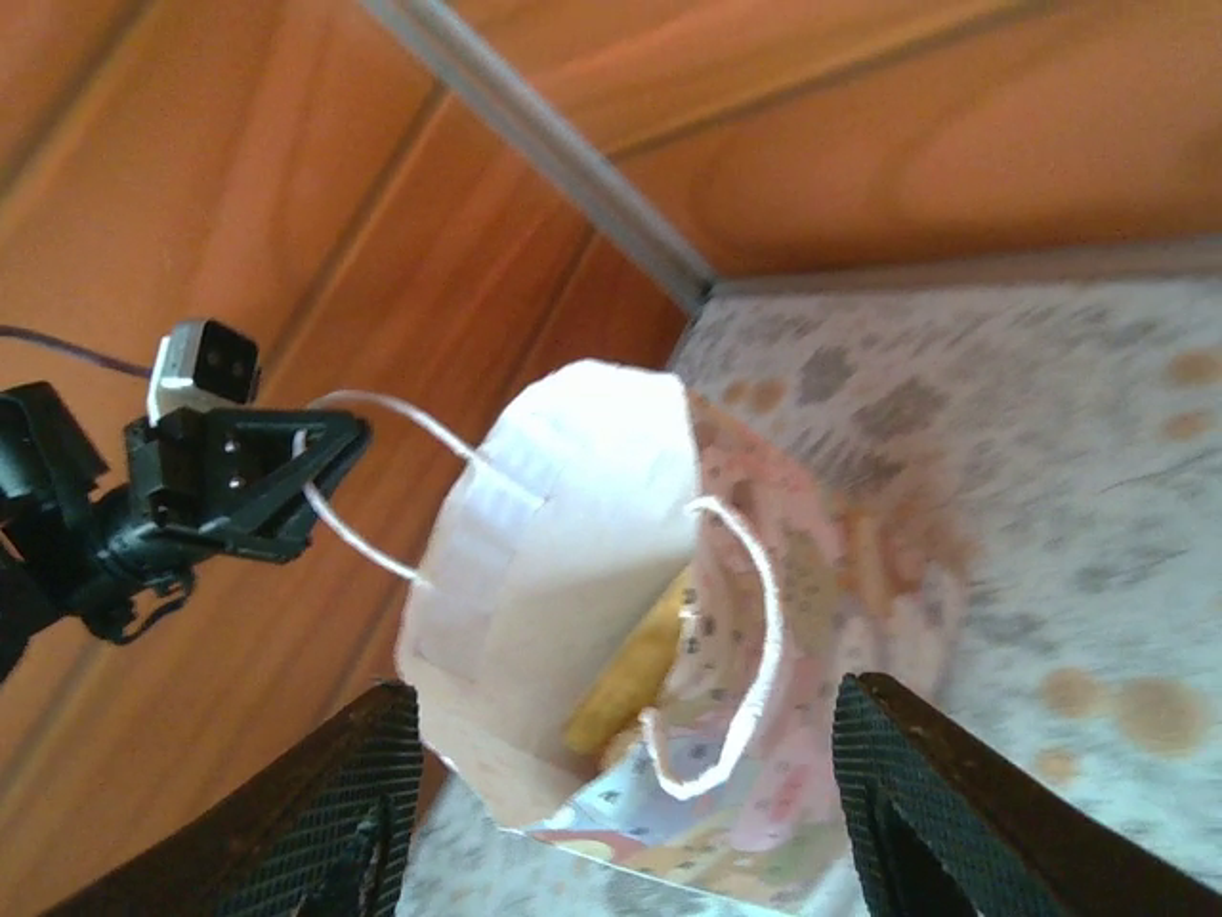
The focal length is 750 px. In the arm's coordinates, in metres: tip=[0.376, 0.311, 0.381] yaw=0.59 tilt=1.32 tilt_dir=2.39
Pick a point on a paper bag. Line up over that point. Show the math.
Paper bag: at (554, 516)
Where the gripper would land: below the image
Gap right in the image ≈ -0.191 m
Gap up in the image ≈ 0.233 m
Image right, in the arm's axes = (cos(yaw), sin(yaw)) = (cos(0.59), sin(0.59)) = (0.831, 0.556)
Image up, in the arm's axes = (-sin(yaw), cos(yaw)) = (-0.556, 0.831)
Move = gap right · image right + gap up · image up = -0.191 · (0.831, 0.556) + 0.233 · (-0.556, 0.831) = (-0.288, 0.087) m
Target = tip + move = (0.376, 0.311) + (-0.288, 0.087) = (0.088, 0.398) m
Distance to move = √((-0.288)² + 0.087²) = 0.301 m
Already lined up (within 0.02 m)? 0.301 ≥ 0.02, so no
